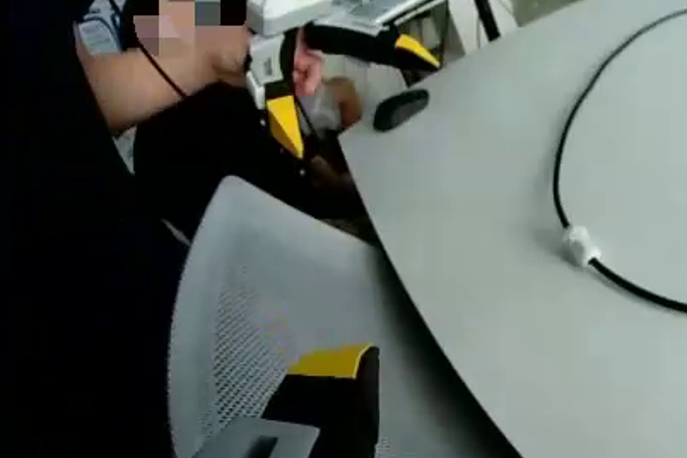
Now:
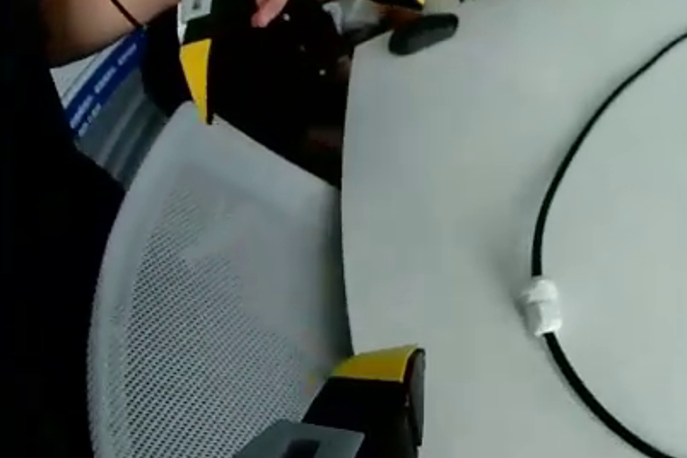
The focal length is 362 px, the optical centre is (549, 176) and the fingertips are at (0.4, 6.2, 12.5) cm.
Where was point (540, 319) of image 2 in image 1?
[583, 251]
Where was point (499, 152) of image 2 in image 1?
[501, 176]
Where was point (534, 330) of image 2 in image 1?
[580, 262]
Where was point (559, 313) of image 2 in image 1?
[594, 244]
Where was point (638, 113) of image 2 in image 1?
[599, 114]
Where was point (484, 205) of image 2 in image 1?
[504, 208]
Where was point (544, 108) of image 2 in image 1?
[523, 132]
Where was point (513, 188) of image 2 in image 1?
[522, 192]
